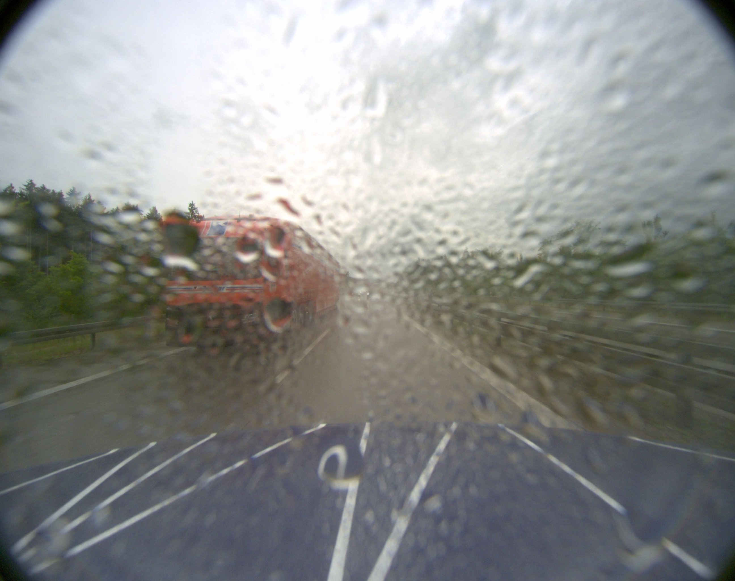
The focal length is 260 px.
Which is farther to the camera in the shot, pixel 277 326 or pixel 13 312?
pixel 13 312

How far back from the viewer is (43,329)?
21.1 meters

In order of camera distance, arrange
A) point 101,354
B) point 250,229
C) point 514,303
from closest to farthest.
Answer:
point 250,229
point 101,354
point 514,303

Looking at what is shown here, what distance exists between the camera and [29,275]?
29.6 ft

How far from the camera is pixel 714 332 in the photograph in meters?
9.62

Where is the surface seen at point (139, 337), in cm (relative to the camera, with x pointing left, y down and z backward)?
(939, 182, -1057)

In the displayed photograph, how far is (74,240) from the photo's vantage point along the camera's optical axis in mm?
56532

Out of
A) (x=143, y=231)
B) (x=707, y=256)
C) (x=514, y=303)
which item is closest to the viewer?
(x=143, y=231)

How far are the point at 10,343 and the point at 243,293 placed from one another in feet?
17.7

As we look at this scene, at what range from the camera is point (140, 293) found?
1366 centimetres

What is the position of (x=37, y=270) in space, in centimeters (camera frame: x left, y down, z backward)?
(1185, -81, -924)

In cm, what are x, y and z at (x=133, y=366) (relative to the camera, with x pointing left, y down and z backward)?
(557, 173, -611)

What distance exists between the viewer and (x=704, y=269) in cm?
1433

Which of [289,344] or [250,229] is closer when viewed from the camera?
[250,229]

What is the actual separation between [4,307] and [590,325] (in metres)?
22.4

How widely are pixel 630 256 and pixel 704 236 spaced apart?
204 inches

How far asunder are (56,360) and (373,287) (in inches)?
1759

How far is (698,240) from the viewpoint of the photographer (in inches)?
607

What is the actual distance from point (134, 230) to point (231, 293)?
11.0 meters

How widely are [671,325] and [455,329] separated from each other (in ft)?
31.7

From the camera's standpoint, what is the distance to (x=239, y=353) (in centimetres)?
707

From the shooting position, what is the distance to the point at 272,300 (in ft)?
22.5

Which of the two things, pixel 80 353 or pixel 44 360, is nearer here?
pixel 44 360
